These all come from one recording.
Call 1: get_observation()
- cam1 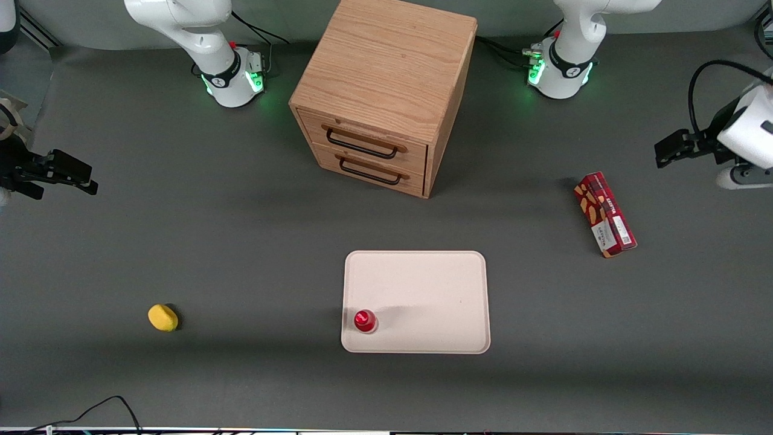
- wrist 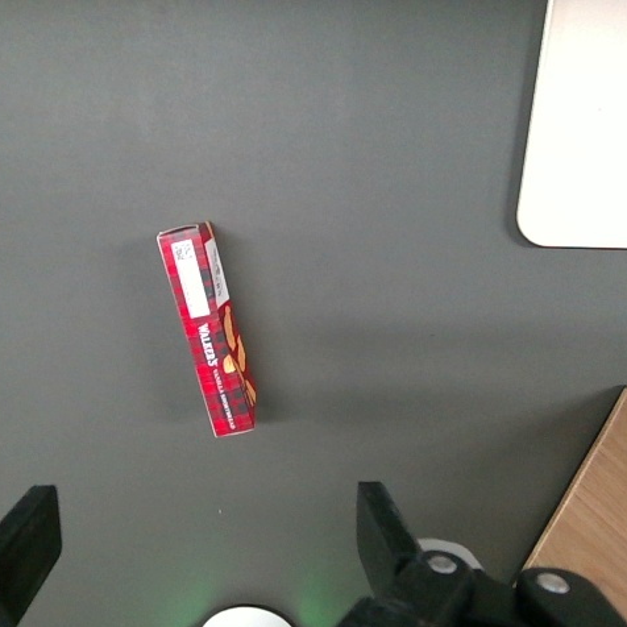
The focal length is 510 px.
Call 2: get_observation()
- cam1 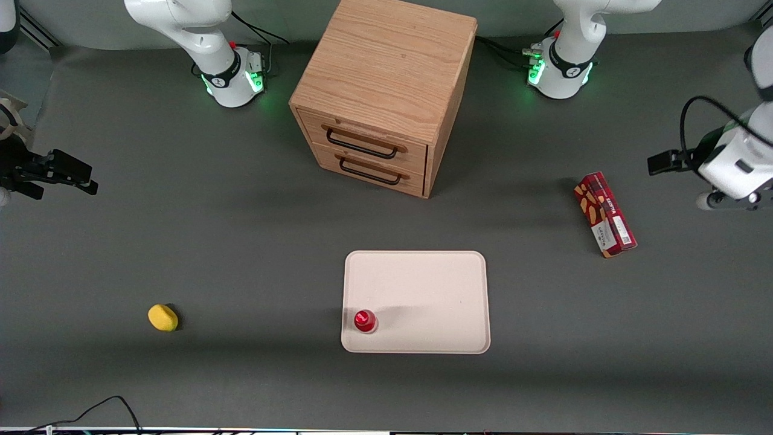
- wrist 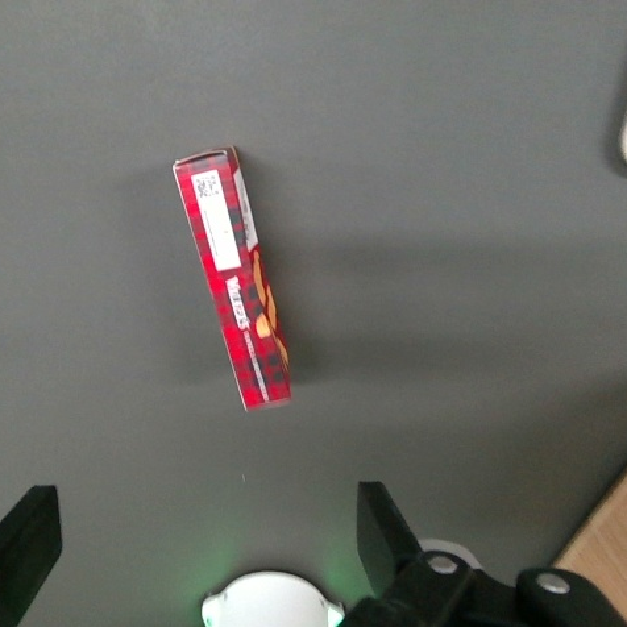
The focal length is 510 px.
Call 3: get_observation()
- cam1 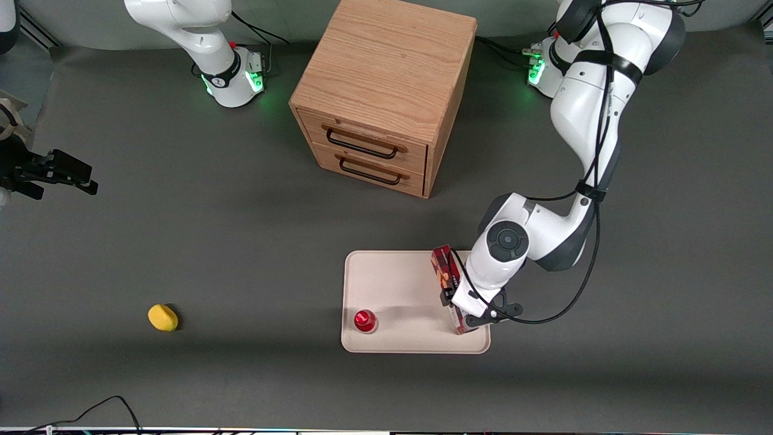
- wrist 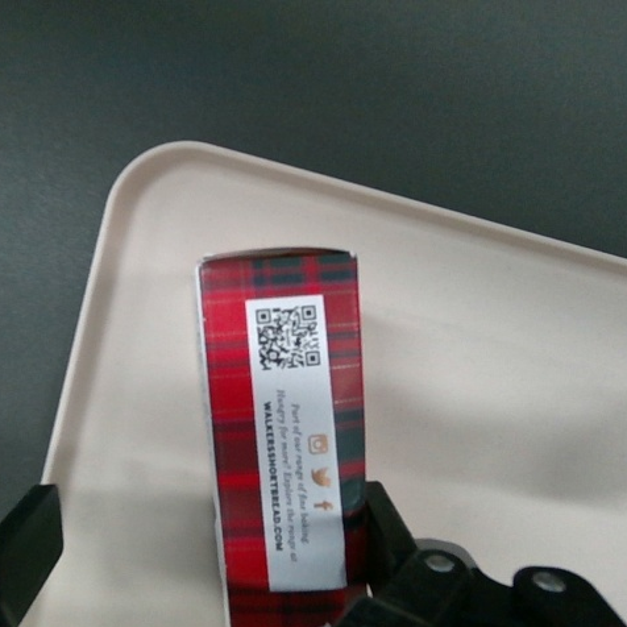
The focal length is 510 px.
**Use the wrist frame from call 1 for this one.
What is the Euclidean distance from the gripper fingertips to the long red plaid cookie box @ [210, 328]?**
That's about 13.3 inches.

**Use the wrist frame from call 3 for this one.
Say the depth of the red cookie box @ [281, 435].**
5.0 inches.

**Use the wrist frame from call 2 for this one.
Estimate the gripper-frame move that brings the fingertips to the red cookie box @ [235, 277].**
0.3 inches right, 1.9 inches up and 9.7 inches forward.

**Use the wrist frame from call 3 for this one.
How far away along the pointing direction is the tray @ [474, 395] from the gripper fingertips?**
That'd be 3.0 inches.

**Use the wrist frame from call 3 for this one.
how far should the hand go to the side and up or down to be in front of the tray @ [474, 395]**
Jog 4.8 inches right and 0.2 inches up.

